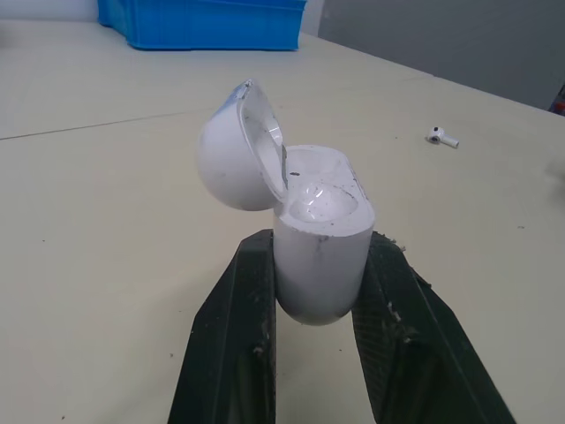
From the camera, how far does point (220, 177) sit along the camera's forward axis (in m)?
0.07

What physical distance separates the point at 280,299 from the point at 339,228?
0.02 meters

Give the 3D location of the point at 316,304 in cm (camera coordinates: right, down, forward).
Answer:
(0.7, 1.9, 7.3)

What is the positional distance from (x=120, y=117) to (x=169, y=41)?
24.7 cm

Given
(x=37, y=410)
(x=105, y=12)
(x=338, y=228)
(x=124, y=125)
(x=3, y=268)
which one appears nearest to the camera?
(x=338, y=228)

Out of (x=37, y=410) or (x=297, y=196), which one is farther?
(x=37, y=410)

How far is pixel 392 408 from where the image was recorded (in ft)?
0.22

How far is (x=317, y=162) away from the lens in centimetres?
8.5

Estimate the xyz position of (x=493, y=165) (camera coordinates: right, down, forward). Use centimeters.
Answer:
(19.2, -4.3, 31.3)

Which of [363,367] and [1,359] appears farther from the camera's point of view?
[1,359]

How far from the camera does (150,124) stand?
0.910ft

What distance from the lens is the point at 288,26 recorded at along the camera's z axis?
56.7cm

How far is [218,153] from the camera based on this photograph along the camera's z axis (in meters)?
0.07

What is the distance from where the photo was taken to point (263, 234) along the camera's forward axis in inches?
3.32

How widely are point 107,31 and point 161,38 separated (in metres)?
0.12

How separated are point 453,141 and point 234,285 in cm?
33.0

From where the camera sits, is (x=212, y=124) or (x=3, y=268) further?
(x=3, y=268)

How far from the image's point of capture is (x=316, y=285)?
70 mm

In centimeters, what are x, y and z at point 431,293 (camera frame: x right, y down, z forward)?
(2.8, 1.6, 6.6)

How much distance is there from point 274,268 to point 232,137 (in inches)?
1.14

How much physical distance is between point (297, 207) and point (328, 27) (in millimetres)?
929

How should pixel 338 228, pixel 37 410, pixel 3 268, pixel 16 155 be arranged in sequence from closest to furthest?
pixel 338 228, pixel 37 410, pixel 3 268, pixel 16 155

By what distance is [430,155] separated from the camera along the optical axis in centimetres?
30.9
